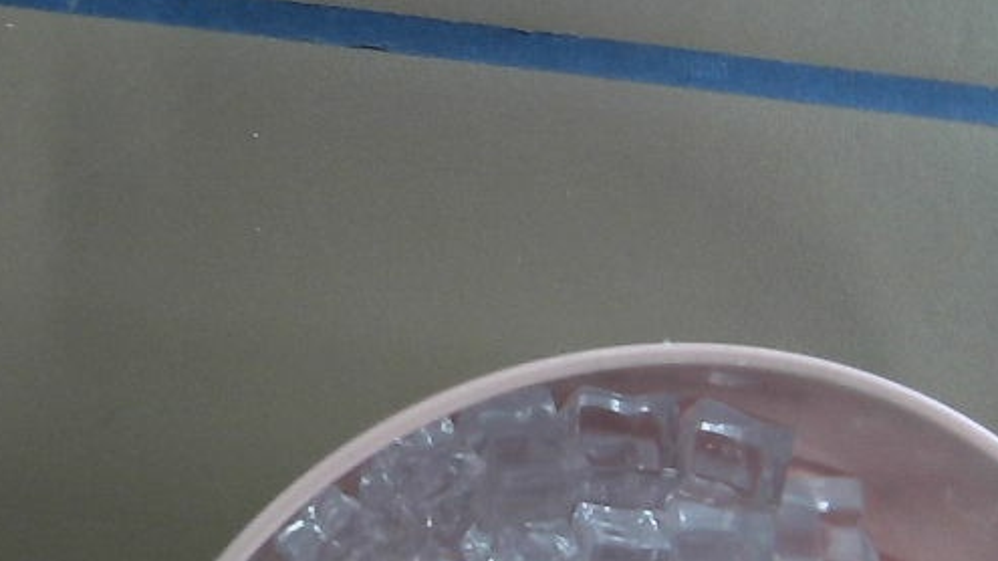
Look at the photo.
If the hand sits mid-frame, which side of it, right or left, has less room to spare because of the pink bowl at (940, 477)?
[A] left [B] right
[B] right
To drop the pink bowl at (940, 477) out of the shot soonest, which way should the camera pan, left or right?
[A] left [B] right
[A] left
